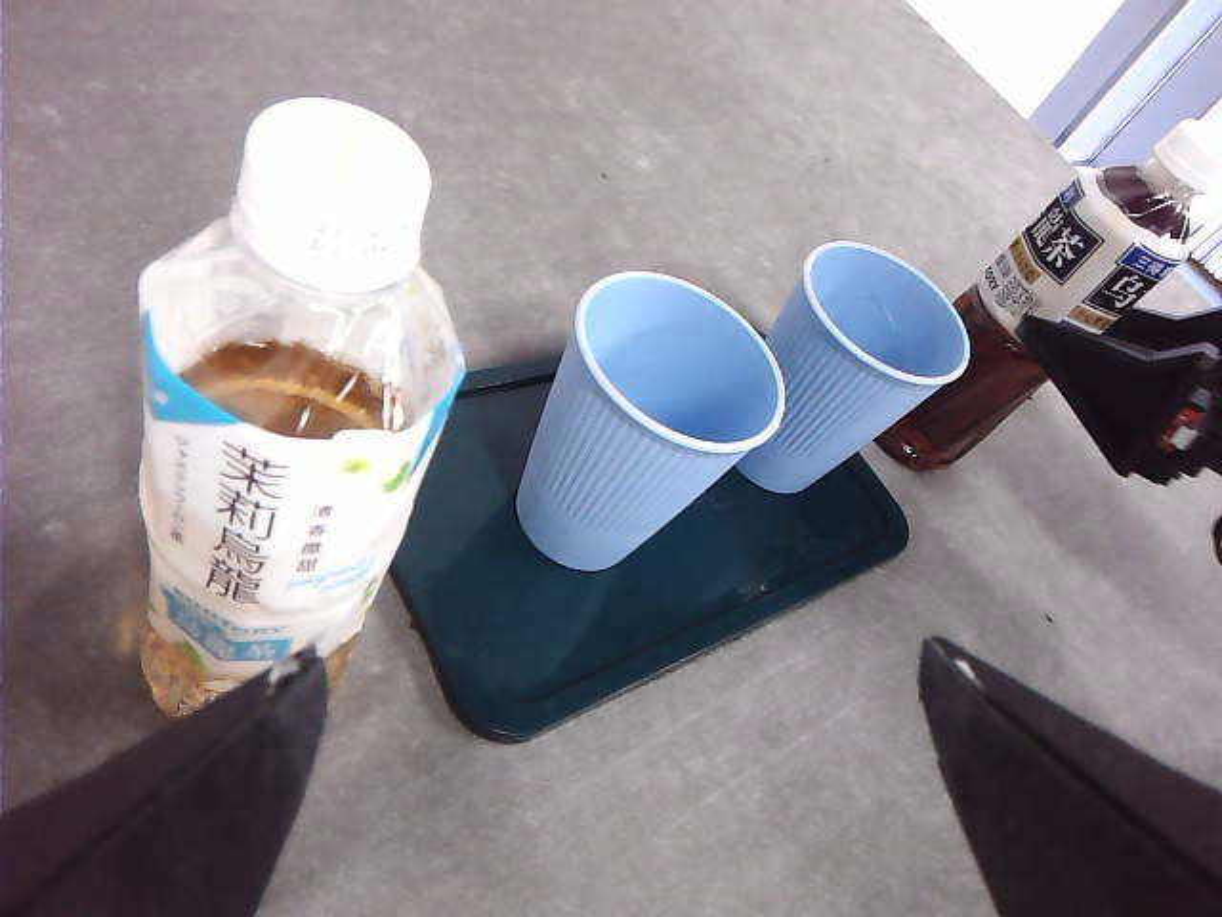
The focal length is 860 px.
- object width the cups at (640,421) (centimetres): 7
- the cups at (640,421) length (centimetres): 12
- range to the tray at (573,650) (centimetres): 35
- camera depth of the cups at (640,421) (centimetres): 28
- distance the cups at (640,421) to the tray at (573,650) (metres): 0.11
